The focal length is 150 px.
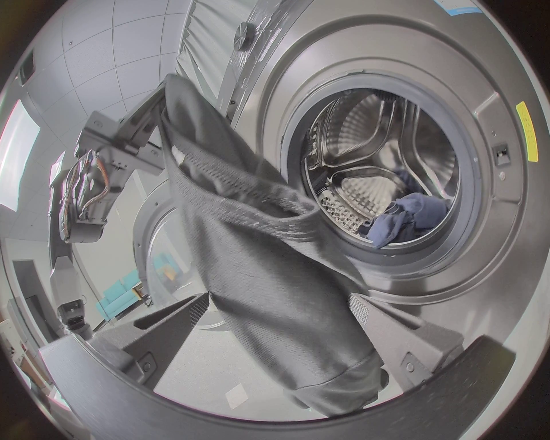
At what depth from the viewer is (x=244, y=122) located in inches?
11.34

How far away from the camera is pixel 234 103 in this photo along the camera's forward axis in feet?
0.893

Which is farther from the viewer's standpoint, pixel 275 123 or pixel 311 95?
pixel 275 123

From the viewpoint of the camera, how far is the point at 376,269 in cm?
23.4

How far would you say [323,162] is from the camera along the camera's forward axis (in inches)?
20.74

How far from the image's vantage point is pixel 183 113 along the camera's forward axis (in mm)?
91

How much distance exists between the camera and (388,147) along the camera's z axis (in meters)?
0.326

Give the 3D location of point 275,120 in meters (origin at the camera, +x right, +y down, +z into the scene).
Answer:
(-0.001, -0.183, 0.242)

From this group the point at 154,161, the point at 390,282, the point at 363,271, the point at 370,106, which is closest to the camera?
the point at 154,161

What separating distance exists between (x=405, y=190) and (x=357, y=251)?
0.877ft

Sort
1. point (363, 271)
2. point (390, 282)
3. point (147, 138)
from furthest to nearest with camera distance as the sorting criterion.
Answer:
point (363, 271) > point (390, 282) > point (147, 138)

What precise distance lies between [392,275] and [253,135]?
15.12 inches

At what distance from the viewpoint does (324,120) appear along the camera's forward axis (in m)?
0.444

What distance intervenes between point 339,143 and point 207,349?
958 millimetres

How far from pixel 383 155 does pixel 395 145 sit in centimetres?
4.8

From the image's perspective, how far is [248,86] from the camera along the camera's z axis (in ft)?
0.713

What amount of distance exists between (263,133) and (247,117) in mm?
51

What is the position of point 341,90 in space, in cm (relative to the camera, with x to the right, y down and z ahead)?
(7.9, -15.4, 13.3)

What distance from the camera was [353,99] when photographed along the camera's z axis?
13.04 inches

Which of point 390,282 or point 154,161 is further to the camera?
point 390,282

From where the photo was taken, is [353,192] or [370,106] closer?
[370,106]

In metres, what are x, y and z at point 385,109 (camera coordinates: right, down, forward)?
(0.289, -0.290, 0.279)

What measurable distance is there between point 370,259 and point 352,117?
16.02 inches
